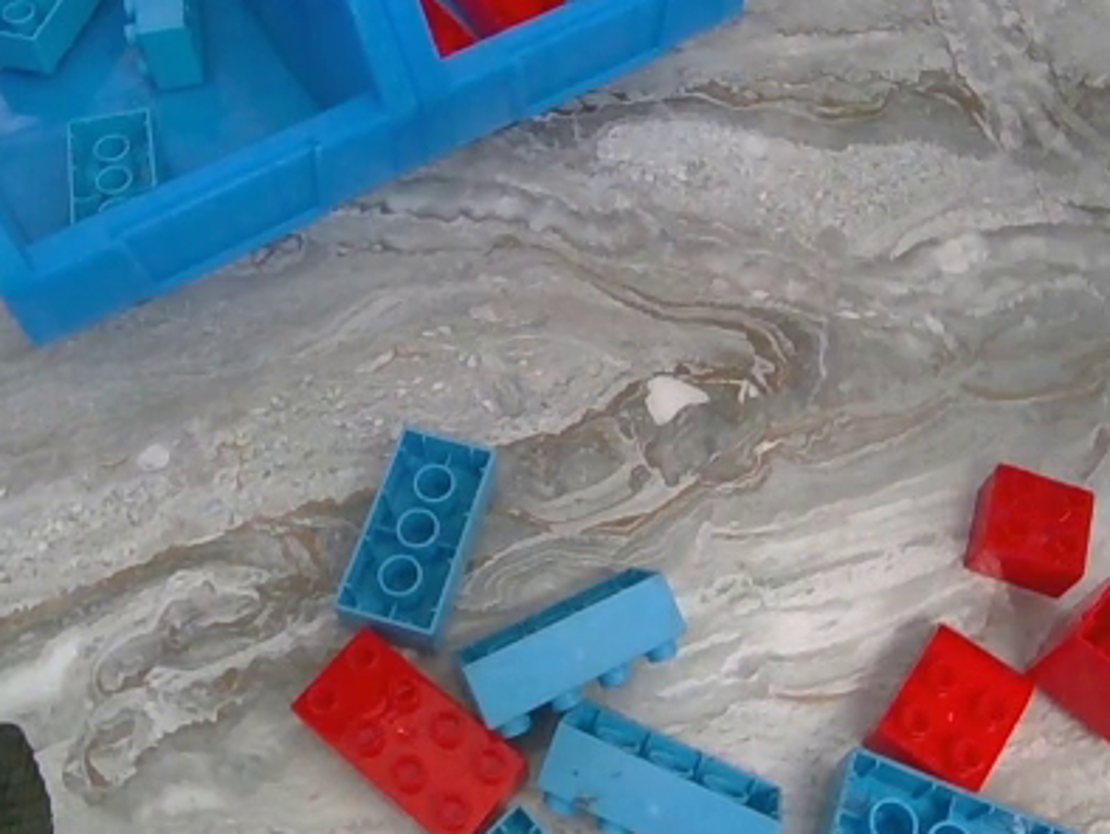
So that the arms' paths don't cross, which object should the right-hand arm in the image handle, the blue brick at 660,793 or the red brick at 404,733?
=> The blue brick
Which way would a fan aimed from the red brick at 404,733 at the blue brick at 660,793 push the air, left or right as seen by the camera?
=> Right
